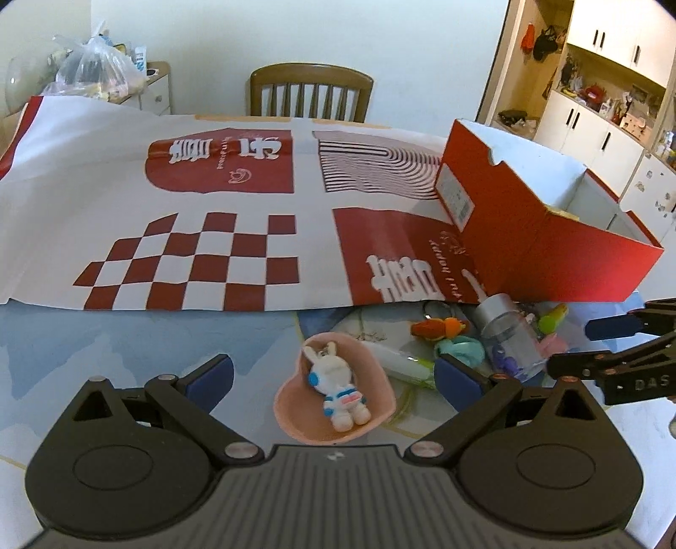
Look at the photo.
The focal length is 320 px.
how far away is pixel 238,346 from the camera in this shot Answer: 21.5 cm
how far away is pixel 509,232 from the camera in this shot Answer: 25.4 cm
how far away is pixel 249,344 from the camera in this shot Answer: 21.7 cm
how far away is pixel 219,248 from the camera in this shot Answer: 27.6 cm
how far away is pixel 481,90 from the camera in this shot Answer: 110.6 cm
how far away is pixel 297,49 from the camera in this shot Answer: 92.5 cm
